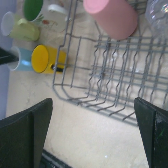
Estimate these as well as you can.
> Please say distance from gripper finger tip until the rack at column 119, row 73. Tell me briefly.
My estimate: 0.235 meters.
